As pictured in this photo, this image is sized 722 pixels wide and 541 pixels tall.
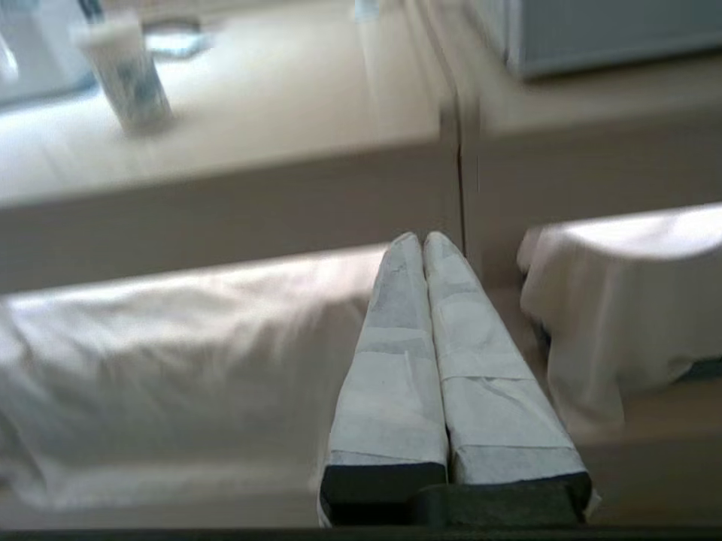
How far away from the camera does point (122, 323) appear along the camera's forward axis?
0.770 m

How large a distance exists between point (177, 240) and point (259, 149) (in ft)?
0.377

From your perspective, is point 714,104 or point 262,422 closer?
point 714,104

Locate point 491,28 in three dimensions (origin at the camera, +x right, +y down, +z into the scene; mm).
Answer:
(144, -266, 533)

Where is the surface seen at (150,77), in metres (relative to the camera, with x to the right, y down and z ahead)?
(-0.207, -0.192, 0.494)

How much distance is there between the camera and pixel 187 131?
0.488 m

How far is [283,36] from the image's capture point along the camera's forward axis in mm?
728

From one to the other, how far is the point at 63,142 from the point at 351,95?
1.013ft

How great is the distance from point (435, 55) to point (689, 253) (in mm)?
409

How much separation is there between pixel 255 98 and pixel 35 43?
0.331 metres

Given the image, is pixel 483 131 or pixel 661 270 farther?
pixel 661 270

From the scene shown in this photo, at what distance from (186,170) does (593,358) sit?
0.584 meters

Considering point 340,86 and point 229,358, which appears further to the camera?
point 229,358

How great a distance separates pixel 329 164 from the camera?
403 millimetres

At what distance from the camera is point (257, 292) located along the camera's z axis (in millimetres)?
749

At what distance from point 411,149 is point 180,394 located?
546 mm

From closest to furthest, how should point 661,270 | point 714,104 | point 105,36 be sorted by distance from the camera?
1. point 714,104
2. point 105,36
3. point 661,270

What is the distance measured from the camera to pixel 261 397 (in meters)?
0.725

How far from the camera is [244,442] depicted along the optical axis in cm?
75.1

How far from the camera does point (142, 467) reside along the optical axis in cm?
77.9

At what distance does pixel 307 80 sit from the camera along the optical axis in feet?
1.798

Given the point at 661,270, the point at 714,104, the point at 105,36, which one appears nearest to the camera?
the point at 714,104

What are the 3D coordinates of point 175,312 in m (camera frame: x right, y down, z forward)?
(-0.283, 0.065, 0.762)
